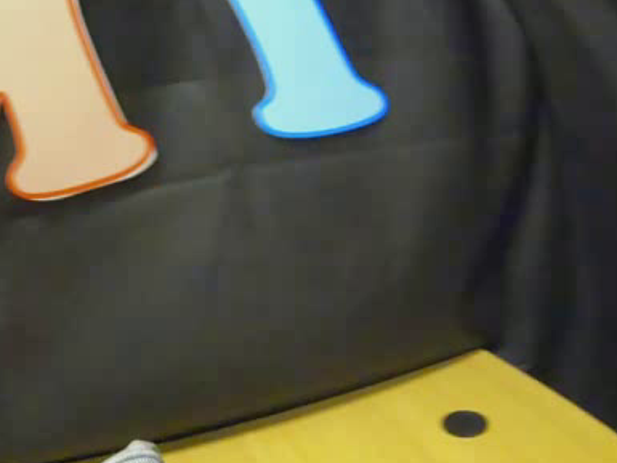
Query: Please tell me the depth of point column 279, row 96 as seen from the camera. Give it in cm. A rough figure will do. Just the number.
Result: 59
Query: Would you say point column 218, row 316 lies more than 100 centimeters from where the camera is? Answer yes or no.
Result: no
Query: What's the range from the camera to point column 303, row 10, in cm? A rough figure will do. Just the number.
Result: 62
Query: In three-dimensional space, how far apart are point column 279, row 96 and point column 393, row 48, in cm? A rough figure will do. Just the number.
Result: 21
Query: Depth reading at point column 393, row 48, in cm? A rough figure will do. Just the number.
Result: 67
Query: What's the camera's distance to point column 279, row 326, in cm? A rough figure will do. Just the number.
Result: 57
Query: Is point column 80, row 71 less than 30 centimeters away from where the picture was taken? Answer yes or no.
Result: no
